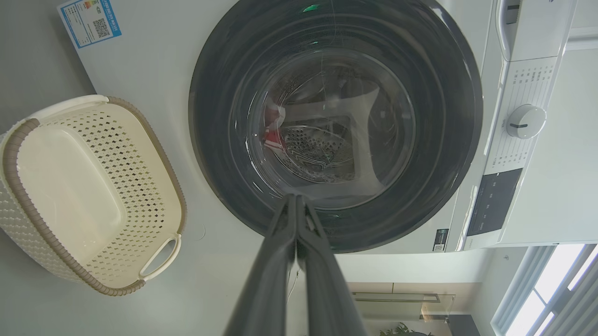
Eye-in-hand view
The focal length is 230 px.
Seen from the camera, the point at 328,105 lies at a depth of 43.2 centimeters.
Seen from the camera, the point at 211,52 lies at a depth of 32.4 centimeters.
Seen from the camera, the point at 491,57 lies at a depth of 31.6 centimeters.
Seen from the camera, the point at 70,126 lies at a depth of 34.8 centimeters.
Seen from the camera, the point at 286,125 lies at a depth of 47.4 centimeters.
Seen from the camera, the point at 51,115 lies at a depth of 27.1 centimeters.
